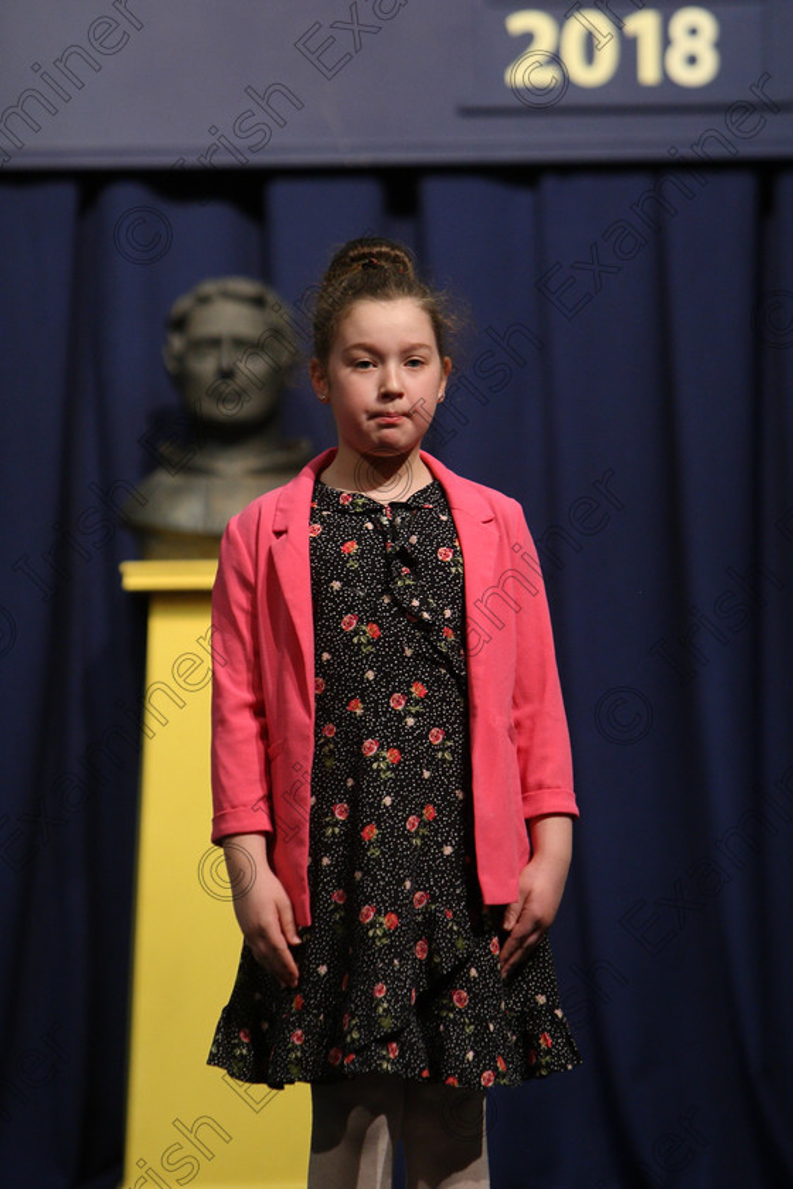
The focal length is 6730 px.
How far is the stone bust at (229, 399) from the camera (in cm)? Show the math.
Endpoints: (259, 280), (199, 557)
Actual size: about 33.9 cm
Size in pixels = sqrt((259 - 199)^2 + (557 - 280)^2) = 283 px
Depth = focal length * actual size / size in pixels = 6730 * 33.9 / 283 = 806.2 cm
